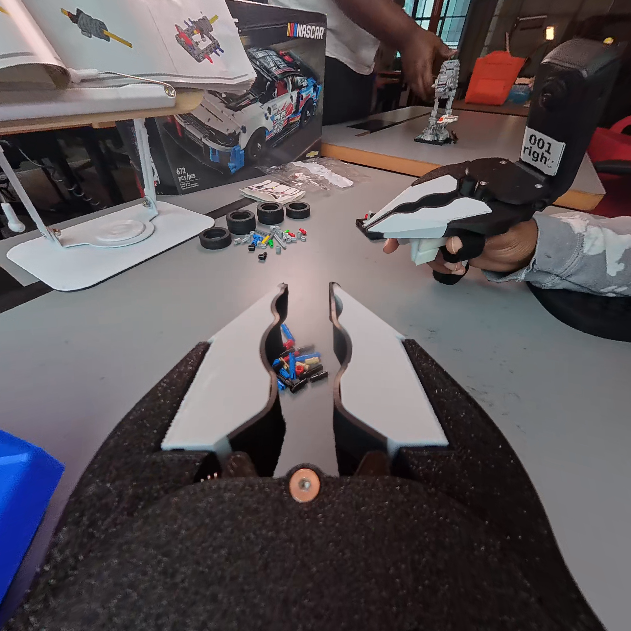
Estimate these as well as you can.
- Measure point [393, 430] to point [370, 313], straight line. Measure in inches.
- That's roughly 2.1 in.
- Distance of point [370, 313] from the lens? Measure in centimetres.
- I'd say 11.0 cm.
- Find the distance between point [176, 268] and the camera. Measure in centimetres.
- Roughly 33.7 cm.
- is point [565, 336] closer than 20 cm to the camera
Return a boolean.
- false
